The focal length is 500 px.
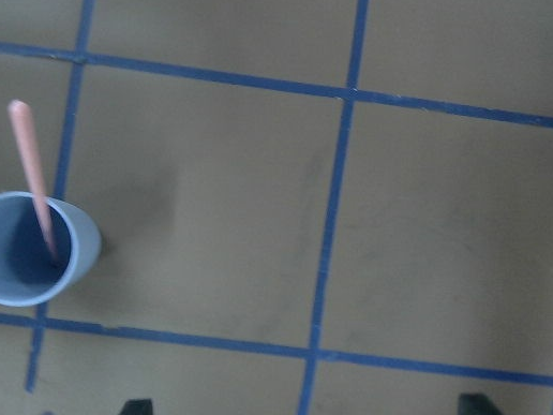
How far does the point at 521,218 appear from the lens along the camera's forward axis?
462 millimetres

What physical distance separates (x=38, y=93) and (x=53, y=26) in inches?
2.39

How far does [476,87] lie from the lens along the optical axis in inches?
18.14

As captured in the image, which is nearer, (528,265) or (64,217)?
(64,217)

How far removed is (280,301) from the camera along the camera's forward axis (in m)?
0.447

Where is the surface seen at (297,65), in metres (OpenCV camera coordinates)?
(0.019, -0.126, 0.451)

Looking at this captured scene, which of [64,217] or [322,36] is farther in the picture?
[322,36]

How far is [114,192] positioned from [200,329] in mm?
144

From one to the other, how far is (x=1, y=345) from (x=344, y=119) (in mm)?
365

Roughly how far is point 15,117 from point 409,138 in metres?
0.325

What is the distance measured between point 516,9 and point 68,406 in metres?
0.541

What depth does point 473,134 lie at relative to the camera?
460mm

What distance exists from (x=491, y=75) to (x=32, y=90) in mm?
410

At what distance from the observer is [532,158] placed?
463mm

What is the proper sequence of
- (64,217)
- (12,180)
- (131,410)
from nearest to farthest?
(131,410) → (64,217) → (12,180)

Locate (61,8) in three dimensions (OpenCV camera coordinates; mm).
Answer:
(-188, -175, 439)

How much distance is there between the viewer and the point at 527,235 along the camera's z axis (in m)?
0.462

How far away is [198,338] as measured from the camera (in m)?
0.442

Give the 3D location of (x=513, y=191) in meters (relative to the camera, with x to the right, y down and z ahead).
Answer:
(0.217, -0.015, 0.461)

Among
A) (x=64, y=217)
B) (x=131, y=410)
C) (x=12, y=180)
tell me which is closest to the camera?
(x=131, y=410)

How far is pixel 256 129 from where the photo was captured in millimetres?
448

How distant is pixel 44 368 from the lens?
0.433m
